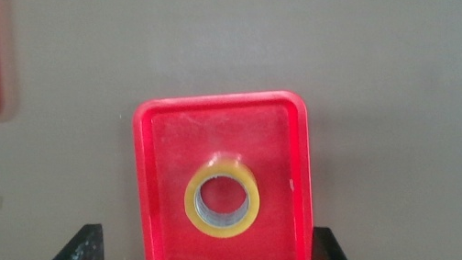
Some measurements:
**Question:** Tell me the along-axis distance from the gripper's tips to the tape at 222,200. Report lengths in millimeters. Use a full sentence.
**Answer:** Along the gripper's pointing direction, the tape at 222,200 lies ahead of the fingertips by 401 millimeters.

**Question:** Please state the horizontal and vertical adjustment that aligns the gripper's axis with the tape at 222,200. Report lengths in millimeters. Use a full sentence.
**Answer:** It's 5 millimeters to the left and 142 millimeters down in the gripper's frame.

